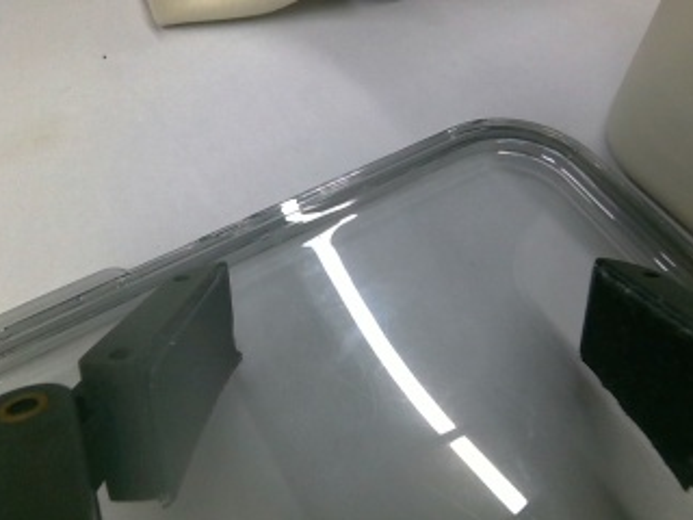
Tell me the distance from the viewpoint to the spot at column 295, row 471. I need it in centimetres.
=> ~9.5cm
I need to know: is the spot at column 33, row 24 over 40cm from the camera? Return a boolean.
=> False
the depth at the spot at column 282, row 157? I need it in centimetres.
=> ~13.9cm
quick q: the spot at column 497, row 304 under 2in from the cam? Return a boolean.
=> False
